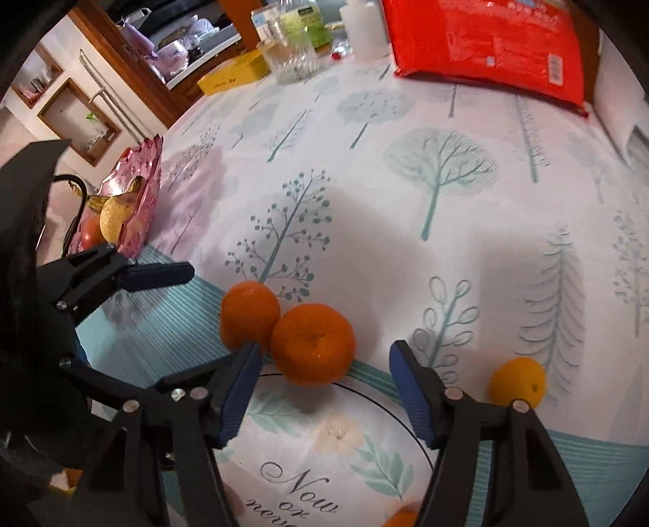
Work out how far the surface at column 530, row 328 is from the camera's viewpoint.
11.3 centimeters
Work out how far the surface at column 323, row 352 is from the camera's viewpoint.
11.4 centimeters
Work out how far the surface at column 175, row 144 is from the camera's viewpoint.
34.4 centimeters
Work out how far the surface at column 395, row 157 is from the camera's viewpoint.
18.6 centimeters
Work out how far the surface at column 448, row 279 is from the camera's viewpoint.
14.1 centimeters
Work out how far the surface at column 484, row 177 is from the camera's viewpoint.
15.6 centimeters
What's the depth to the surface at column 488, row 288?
13.1 centimeters
